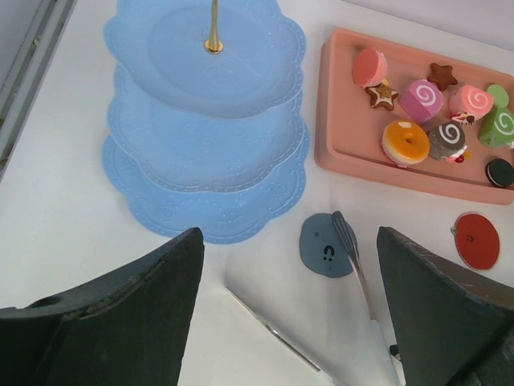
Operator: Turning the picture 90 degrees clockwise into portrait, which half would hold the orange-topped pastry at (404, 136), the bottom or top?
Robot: bottom
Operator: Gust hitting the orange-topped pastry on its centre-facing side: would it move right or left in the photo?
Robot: right
